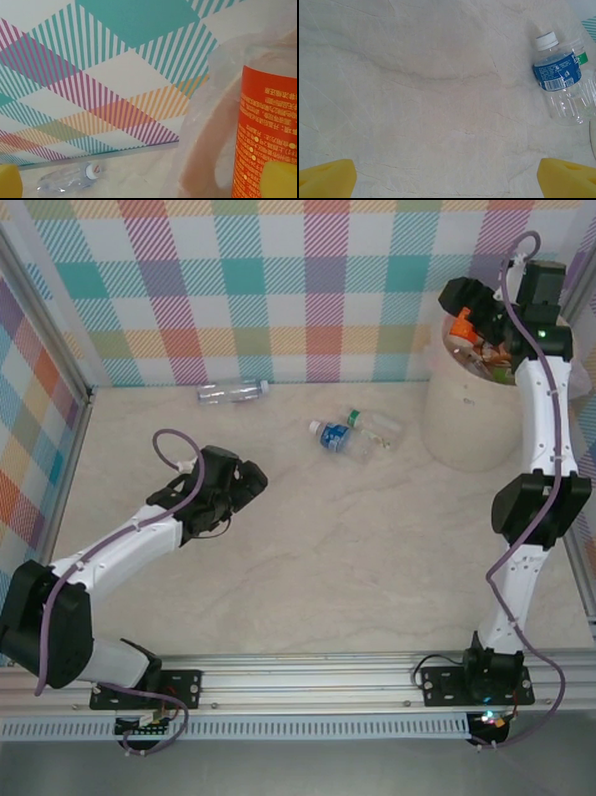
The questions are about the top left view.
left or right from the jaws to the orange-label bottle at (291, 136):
Right.
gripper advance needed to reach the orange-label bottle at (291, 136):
0.020 metres.
